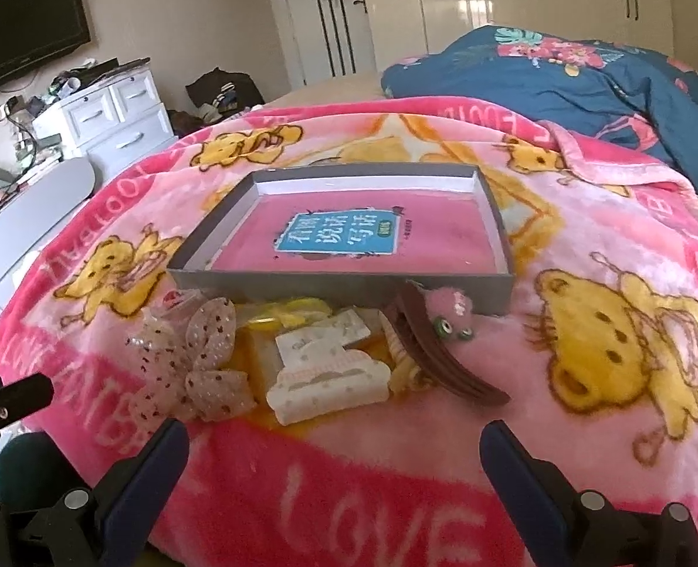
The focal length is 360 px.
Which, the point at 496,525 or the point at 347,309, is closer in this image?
the point at 496,525

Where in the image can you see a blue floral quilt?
(572,80)

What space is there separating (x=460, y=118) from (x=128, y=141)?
1391 millimetres

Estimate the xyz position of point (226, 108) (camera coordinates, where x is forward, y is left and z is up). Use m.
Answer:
(1.954, 0.735, 1.101)

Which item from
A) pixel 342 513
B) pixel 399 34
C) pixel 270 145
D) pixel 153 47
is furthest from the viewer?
pixel 399 34

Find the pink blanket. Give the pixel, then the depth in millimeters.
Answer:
[631, 437], 165 millimeters

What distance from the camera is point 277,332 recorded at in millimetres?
279

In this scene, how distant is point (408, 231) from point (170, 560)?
363 mm

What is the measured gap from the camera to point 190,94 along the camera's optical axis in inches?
78.15

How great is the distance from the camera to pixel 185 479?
0.19 metres

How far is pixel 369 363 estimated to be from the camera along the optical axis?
0.22 metres

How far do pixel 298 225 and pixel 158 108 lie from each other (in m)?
1.54

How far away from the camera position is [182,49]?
1824mm

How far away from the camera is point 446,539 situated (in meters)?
0.15

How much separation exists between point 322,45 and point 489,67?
3.02 m

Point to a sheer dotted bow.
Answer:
(191, 367)

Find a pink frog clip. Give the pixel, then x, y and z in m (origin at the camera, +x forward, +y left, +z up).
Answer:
(449,314), at (0.242, -0.070, -0.021)

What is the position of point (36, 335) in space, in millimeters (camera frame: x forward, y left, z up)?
(309, 377, -50)

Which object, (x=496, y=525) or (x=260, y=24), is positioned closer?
(x=496, y=525)

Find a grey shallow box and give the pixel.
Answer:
(338,285)

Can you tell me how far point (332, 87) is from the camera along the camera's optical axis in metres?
1.29

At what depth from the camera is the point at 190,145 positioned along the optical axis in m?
0.65
